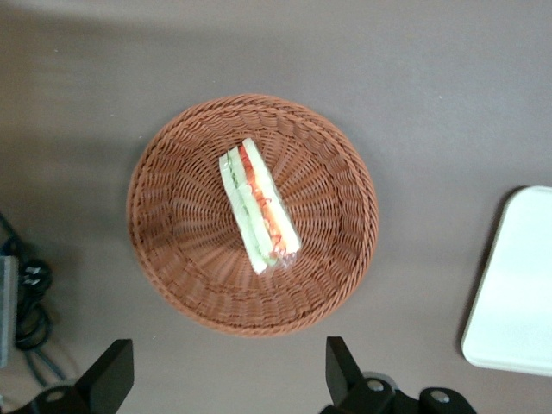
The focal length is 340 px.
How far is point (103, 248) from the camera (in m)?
0.462
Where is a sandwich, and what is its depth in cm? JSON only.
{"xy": [257, 208], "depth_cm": 34.2}
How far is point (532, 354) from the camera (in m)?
0.482
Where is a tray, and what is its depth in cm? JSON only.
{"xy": [517, 285], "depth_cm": 45.5}
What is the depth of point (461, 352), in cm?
48.9
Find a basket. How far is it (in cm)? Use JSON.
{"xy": [173, 250], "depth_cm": 43.9}
